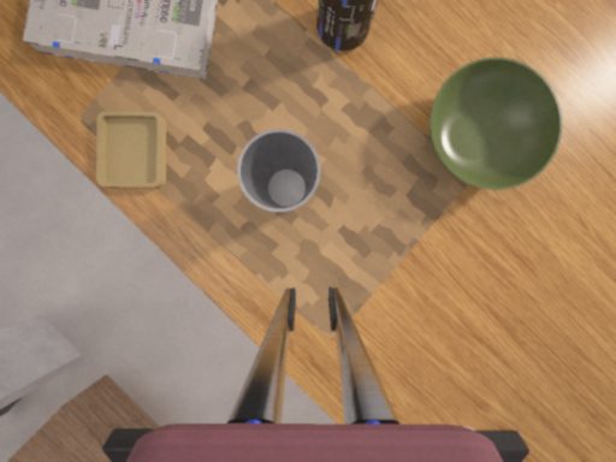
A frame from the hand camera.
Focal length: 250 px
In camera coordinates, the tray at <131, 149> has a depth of 13.5 inches.
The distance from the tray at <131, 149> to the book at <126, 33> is 5.9 inches.
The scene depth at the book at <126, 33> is 12.9 inches.
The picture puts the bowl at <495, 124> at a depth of 13.6 inches.
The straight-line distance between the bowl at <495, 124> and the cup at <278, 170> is 12.1 inches.
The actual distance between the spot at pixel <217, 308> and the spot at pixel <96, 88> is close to 42.3 inches.
